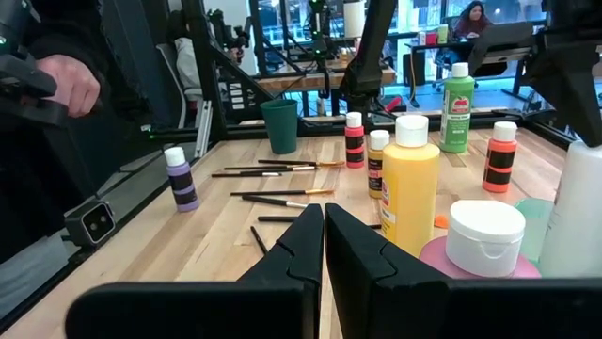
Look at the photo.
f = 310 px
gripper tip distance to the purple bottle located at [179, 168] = 39.7 cm
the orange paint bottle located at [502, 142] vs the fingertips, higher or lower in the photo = higher
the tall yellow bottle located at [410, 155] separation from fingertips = 17.4 cm
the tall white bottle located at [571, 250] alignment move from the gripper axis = right by 21.1 cm, down by 9.4 cm
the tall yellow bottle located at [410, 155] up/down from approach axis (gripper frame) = down by 2.5 cm
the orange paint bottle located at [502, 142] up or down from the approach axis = down
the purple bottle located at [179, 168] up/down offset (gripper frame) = down by 10.4 cm
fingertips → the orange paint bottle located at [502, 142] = 41.7 cm
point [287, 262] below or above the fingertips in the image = below
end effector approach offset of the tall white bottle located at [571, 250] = 11.3 cm
